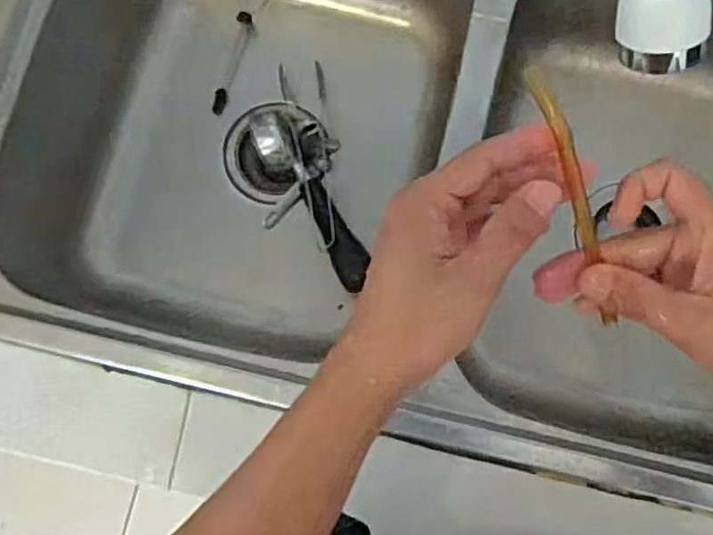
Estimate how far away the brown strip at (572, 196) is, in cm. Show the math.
Edges: (537, 70), (616, 321)
True span ≈ 12.9 cm
Span in pixels = sqrt((616 - 537)^2 + (321 - 70)^2) = 263 px
Focal length ≈ 700 px
Distance = focal length * true span / span in pixels = 700 * 12.9 / 263 = 34.3 cm
